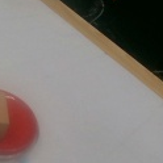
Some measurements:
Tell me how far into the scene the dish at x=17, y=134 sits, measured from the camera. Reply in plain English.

0.24 meters, roughly.

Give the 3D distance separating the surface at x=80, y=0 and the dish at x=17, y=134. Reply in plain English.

Around 1.86 meters, point to point.

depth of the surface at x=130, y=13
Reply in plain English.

Depth: 1.97 meters.

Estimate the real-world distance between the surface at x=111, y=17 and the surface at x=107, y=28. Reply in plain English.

Roughly 0.07 meters.

